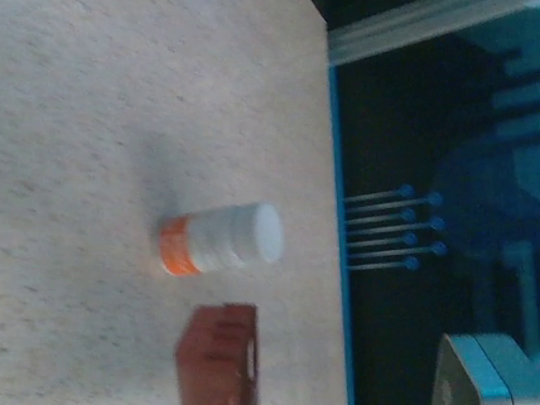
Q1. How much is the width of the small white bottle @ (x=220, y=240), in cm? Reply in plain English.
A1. The estimated width of the small white bottle @ (x=220, y=240) is 4.2 centimetres.

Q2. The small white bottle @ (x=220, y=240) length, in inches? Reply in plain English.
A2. The object referred to as the small white bottle @ (x=220, y=240) is roughly 3.4 inches long.

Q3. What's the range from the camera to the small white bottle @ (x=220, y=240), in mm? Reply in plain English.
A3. Seen from the camera, the small white bottle @ (x=220, y=240) lies at a depth of 323 millimetres.

